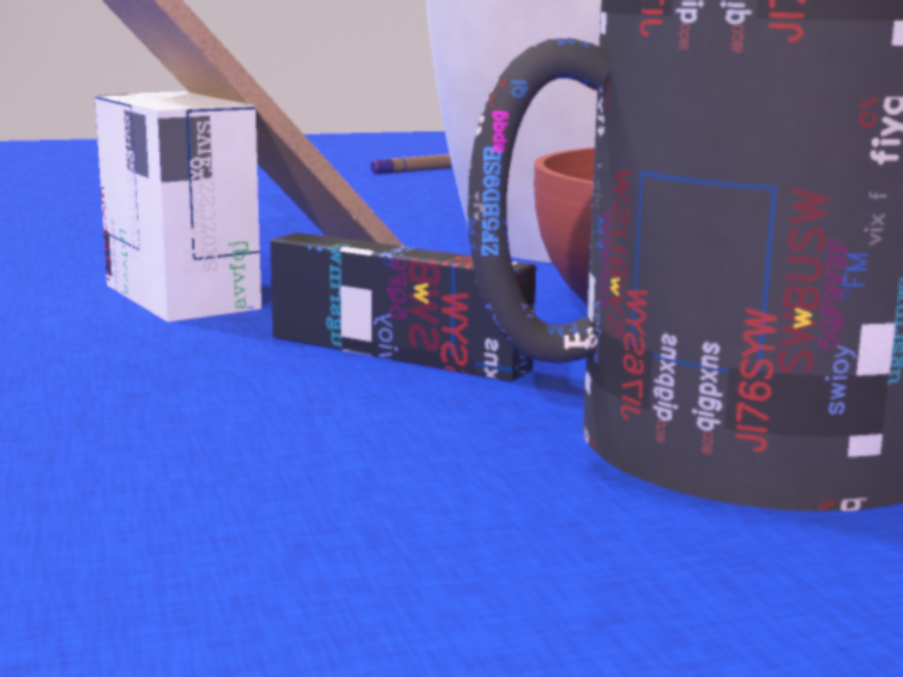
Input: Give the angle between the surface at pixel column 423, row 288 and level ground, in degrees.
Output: 90
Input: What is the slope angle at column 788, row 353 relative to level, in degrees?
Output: 90
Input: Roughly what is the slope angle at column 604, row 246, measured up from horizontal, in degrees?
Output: 90
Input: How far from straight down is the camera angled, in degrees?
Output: 74
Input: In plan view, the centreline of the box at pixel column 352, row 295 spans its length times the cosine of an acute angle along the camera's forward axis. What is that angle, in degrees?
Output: 60
